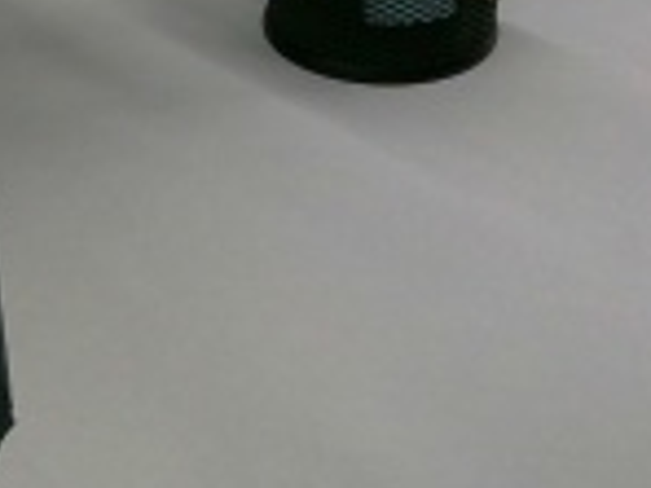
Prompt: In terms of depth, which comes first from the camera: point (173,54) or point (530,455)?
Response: Point (530,455) is the nearer one.

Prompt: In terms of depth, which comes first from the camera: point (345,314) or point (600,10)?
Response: Point (345,314) is the nearer one.

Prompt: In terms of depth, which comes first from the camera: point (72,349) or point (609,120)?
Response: Point (72,349) is the nearer one.

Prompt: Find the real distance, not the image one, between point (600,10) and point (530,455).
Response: Straight line: 214 mm.

